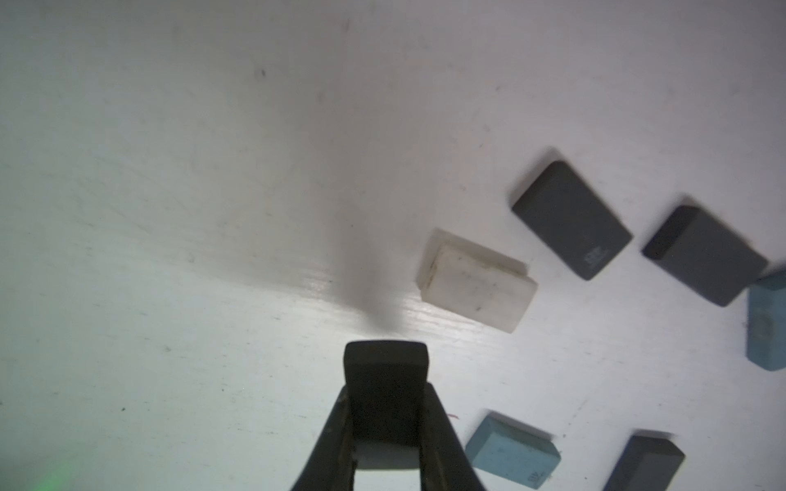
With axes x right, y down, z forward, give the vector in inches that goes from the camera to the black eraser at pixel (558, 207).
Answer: (2.6, -0.5, 4.2)
